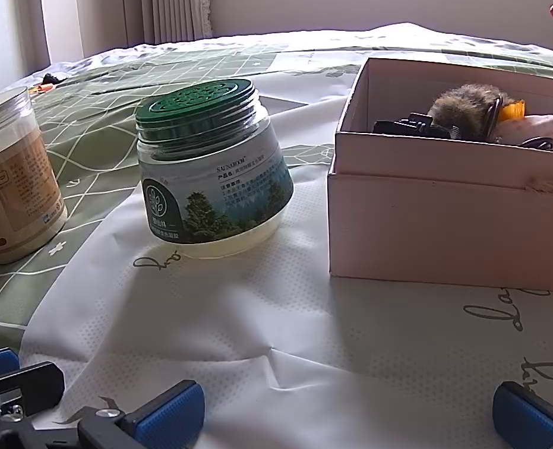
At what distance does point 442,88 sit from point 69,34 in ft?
5.95

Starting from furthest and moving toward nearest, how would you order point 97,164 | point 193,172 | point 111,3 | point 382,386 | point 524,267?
point 111,3 → point 97,164 → point 193,172 → point 524,267 → point 382,386

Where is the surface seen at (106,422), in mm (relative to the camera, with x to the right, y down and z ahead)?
(-36, 38, 78)

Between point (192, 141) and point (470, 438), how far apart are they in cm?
17.1

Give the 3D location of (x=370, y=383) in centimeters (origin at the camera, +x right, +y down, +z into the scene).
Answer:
(3.2, 5.5, 14.4)

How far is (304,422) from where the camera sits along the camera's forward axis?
13.3 centimetres

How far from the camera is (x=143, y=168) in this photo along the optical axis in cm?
22.1

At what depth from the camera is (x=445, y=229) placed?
171mm

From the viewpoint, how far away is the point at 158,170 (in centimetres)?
21.2

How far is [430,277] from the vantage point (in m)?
0.18

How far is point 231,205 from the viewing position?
21.5cm

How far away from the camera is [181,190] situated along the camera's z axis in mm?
211

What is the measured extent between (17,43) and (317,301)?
181.9cm

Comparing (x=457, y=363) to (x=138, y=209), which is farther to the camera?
(x=138, y=209)

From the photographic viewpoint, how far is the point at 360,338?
0.540 feet

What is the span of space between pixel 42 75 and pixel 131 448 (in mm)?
1528

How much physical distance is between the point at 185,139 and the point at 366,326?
0.12 m

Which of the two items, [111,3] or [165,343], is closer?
[165,343]

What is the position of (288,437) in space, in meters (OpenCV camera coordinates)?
(0.002, 0.067, 0.129)

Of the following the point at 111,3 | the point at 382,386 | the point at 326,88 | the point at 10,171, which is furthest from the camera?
the point at 111,3

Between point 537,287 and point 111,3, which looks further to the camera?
point 111,3

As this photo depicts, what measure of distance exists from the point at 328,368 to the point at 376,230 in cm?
6.1

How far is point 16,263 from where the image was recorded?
0.25 metres
